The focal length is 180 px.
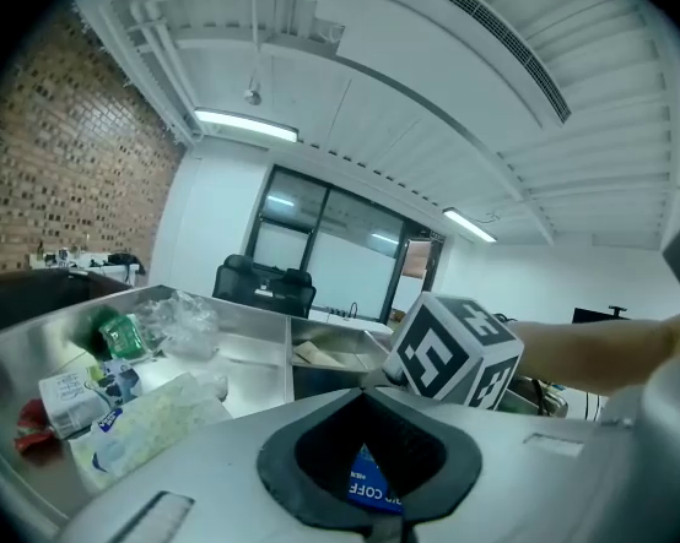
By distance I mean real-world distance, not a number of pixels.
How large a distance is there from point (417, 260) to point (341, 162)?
2316 mm

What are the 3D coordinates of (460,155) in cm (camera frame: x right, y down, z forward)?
(126.7, -129.0, 160.2)

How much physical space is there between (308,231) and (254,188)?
996mm

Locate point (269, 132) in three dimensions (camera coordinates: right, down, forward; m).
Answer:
(-0.732, -1.427, 1.632)

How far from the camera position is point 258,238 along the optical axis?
2739 millimetres

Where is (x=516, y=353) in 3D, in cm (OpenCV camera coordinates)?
(12.2, 5.5, 8.9)

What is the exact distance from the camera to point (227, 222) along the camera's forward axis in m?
2.30

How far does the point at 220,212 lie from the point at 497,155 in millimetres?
3356

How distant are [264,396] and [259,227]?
2.85 m

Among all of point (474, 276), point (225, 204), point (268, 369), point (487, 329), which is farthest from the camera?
point (474, 276)

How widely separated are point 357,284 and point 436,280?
169.0 centimetres

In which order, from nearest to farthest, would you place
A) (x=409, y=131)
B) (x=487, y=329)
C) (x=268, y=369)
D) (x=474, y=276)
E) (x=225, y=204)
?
(x=487, y=329) → (x=268, y=369) → (x=409, y=131) → (x=225, y=204) → (x=474, y=276)

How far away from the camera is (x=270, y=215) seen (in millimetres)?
2740

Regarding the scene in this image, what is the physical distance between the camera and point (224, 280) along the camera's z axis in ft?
5.66

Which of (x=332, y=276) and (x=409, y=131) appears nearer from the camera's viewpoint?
(x=409, y=131)

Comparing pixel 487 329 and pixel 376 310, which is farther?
pixel 376 310

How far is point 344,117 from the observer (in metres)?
1.69

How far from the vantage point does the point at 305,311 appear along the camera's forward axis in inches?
79.91

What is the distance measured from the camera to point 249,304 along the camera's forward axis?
5.557 feet

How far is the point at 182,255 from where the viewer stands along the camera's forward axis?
84.76 inches

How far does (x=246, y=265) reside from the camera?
69.22 inches

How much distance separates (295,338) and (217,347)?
6.91 inches
